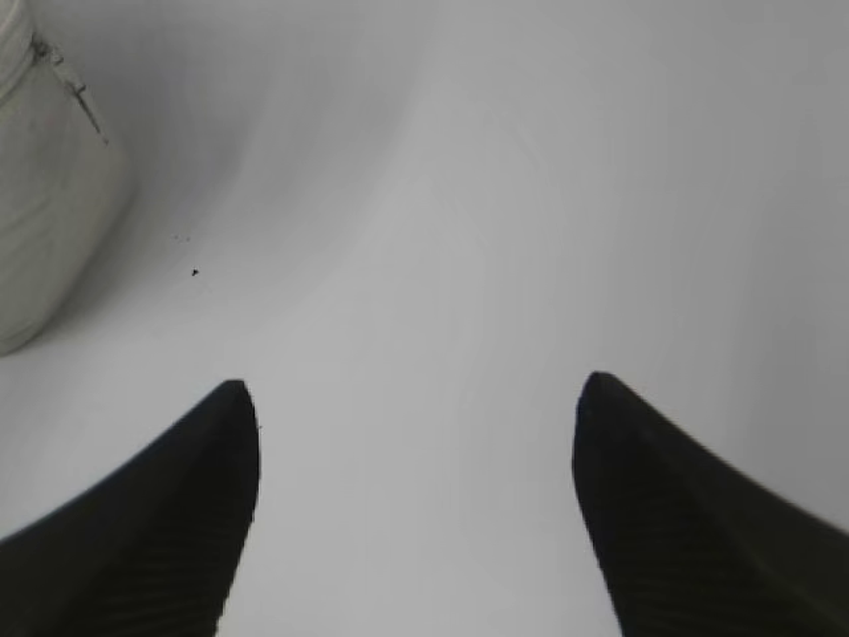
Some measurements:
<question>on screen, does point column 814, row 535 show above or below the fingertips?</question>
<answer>In the photo, point column 814, row 535 is below the fingertips.</answer>
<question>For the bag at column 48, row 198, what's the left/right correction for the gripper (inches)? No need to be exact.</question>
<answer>From here, 6in to the left.</answer>
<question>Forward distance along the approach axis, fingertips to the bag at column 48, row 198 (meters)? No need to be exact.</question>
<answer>It's 0.16m.</answer>
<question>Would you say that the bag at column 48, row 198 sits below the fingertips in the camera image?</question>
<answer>No.</answer>
